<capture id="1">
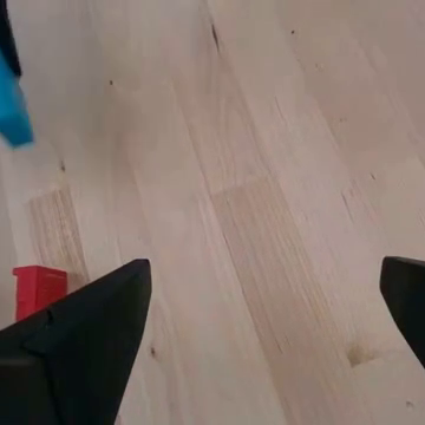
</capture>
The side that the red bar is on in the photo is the left.
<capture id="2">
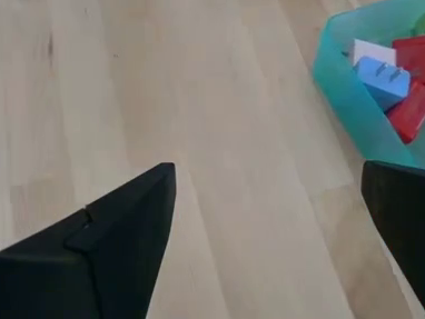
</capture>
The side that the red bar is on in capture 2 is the right.
